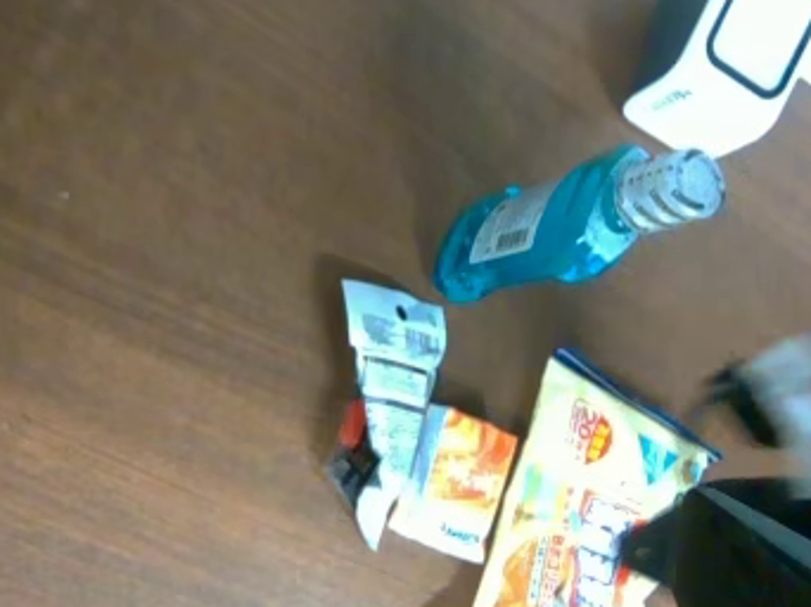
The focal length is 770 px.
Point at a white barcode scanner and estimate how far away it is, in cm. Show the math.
Pixel: (736, 15)
Edge pixels: (653, 12), (793, 82)
Size in the image = √((793 - 653)² + (82 - 12)²) = 157 px
Actual size ≈ 10.5 cm
Depth = focal length × actual size / size in the image = 770 × 10.5 / 157 = 51.5 cm
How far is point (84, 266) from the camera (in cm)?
39.4
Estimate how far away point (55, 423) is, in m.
0.378
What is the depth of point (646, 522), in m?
0.420
